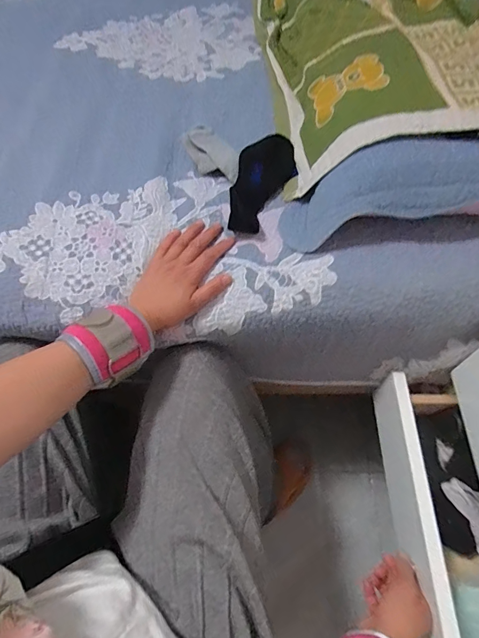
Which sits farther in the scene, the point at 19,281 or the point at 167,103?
the point at 167,103

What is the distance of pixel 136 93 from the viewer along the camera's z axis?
704mm

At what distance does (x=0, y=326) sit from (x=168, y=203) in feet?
0.909

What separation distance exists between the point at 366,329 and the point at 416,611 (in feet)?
1.048

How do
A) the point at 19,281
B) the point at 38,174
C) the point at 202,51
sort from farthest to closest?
1. the point at 202,51
2. the point at 38,174
3. the point at 19,281

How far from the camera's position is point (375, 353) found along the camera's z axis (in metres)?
0.567

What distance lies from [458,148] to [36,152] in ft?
1.941

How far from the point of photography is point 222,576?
0.388 metres

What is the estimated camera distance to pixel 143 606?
35.0cm

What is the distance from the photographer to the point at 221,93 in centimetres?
67.8

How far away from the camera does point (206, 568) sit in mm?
391

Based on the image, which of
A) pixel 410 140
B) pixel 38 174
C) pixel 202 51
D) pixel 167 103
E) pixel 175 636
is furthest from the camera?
pixel 202 51

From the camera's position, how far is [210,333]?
0.509m

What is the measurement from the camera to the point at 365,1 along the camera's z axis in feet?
2.067

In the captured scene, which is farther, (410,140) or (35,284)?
(35,284)

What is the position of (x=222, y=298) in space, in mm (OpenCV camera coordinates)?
(-22, -25, 494)

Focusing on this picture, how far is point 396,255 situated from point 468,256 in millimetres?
87

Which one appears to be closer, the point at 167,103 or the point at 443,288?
the point at 443,288

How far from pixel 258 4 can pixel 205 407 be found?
864mm

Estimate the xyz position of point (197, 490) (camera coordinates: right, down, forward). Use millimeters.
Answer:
(-45, 184, 420)

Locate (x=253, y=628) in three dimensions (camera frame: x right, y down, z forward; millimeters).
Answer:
(13, 295, 373)

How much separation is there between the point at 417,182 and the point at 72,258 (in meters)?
0.435

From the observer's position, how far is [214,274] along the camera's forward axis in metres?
0.496
